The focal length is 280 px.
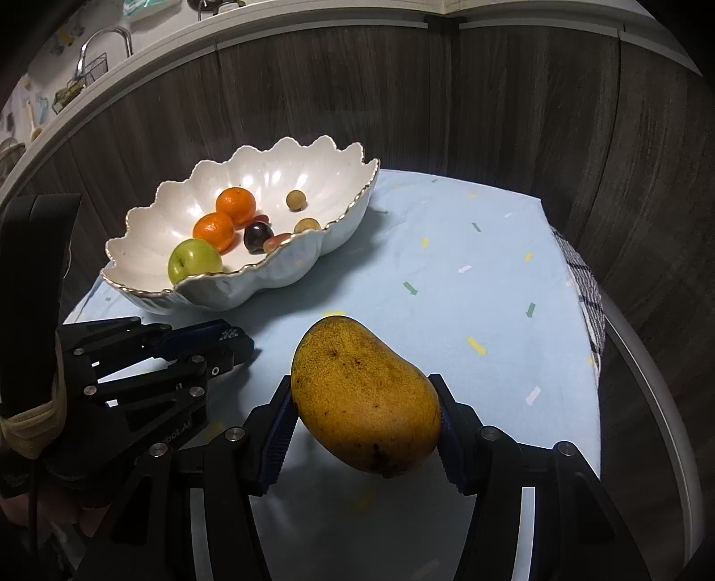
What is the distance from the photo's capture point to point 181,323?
0.199 meters

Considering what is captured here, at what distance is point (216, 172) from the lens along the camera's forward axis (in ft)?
0.989

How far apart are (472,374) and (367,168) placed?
0.616ft

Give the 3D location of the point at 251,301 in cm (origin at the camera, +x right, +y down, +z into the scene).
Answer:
(-8.7, -0.5, 20.8)

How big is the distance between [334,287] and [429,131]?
19.07 inches

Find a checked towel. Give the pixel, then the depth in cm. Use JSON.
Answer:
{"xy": [586, 286], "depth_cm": 19.1}

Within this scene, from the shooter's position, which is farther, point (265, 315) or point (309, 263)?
point (265, 315)

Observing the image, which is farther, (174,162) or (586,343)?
(174,162)

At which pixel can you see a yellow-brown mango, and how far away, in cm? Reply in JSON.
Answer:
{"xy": [362, 389], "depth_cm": 9.0}

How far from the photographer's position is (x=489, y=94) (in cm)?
32.1

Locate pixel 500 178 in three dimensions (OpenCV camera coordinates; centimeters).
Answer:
(23.8, -22.1, 39.0)

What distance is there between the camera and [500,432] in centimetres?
7.4

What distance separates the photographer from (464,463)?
0.067m

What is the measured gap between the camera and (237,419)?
5.68 inches

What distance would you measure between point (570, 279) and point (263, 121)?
53.2cm

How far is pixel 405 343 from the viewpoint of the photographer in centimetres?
17.1

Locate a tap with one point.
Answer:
(81, 65)

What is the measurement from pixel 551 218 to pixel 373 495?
391mm

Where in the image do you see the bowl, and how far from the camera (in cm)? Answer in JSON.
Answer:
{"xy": [148, 233], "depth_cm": 23.9}

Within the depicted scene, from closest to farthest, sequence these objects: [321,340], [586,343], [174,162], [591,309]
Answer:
[321,340]
[586,343]
[591,309]
[174,162]

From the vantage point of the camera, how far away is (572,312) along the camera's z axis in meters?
0.164
